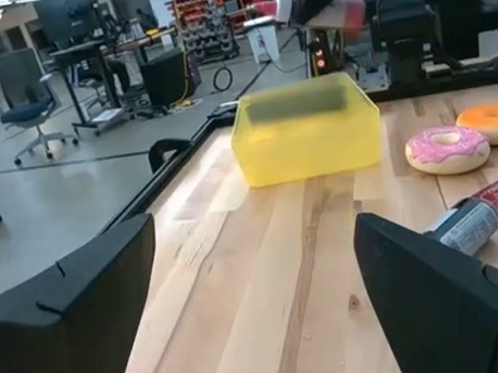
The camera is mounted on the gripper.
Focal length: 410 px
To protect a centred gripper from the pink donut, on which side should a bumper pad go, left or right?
right
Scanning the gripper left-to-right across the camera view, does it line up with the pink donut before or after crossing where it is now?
after
